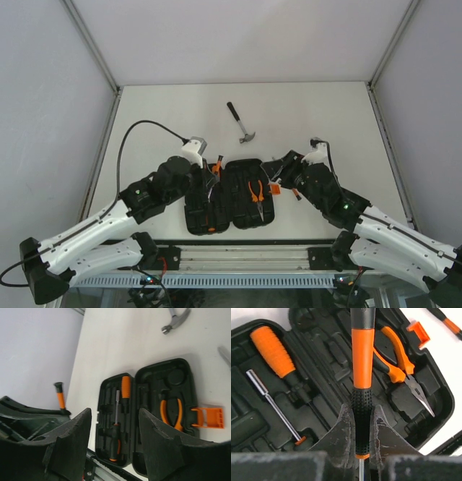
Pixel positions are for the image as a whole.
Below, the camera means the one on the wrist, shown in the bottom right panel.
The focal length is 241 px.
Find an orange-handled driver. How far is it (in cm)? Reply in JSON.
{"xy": [273, 350], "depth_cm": 28.2}
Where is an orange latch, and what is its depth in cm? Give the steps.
Position in the image: (418, 334)
Edge pixels: (411, 323), (425, 343)
Size in pixels = √((425 − 411)² + (343 − 323)²) = 24 px
Physical size ≈ 3.9 cm
Depth = focal length × physical size / size in pixels = 241 × 3.9 / 24 = 39.2 cm
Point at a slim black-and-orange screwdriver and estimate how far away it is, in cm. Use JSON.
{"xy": [362, 350], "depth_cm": 12.2}
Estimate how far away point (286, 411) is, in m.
0.288
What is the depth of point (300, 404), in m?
0.296
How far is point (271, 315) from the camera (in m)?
0.318
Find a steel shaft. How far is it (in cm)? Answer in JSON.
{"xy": [273, 406], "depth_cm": 28.3}
